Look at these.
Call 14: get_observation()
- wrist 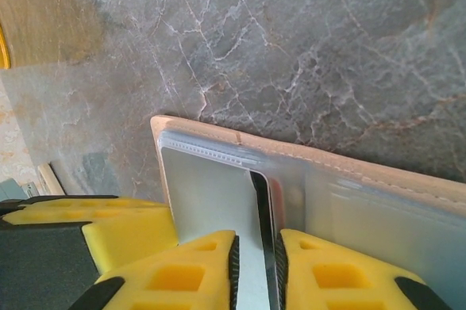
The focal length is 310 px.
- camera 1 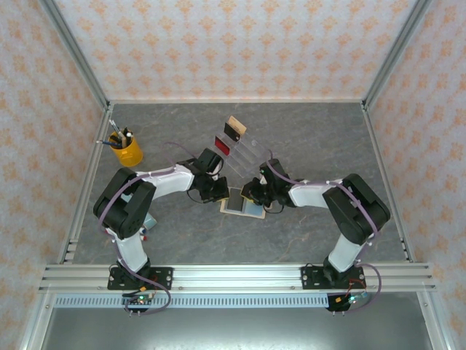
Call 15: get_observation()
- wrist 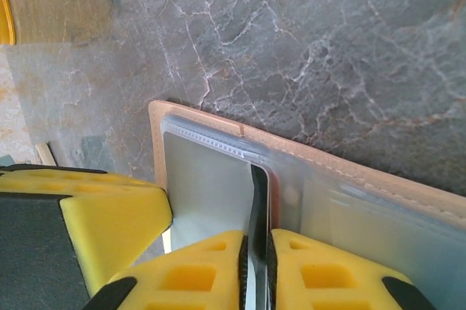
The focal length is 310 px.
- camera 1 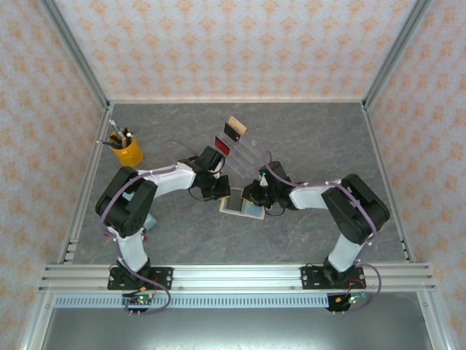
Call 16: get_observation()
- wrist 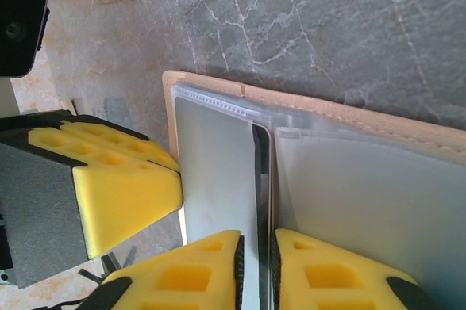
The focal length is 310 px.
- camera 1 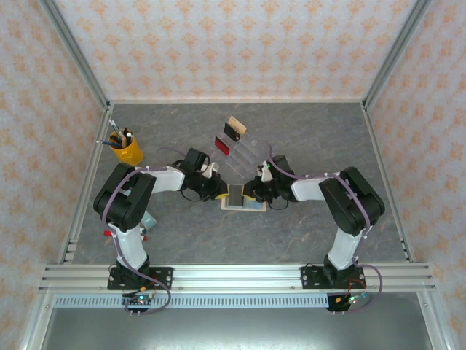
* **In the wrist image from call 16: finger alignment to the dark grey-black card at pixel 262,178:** 0.001 meters to the right, then 0.018 meters up
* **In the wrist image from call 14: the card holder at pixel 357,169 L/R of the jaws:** Right
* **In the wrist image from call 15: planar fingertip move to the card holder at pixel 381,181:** 0.027 meters to the right, then 0.032 meters up
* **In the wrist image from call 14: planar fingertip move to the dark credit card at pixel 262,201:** 0.001 meters to the right, then 0.011 meters up
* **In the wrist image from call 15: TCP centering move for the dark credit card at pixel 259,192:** 0.000 meters to the right, then 0.015 meters up
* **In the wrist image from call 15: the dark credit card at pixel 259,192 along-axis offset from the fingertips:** 0.005 meters
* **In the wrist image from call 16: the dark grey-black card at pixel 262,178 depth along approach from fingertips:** 0.008 meters
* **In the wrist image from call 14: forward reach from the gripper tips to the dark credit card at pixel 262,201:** 0.007 meters
